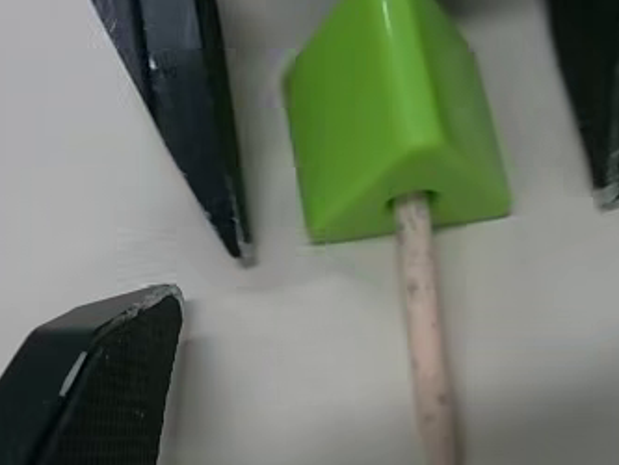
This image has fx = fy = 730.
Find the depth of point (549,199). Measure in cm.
About 11.2 cm from the camera.
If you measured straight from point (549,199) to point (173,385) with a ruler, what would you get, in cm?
Approximately 6.4 cm.
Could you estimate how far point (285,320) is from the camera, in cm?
10.9 cm or so.
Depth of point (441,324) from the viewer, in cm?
Around 10.4 cm.
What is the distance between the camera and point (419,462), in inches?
Depth: 3.9 in.
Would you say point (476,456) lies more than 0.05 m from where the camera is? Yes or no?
Yes
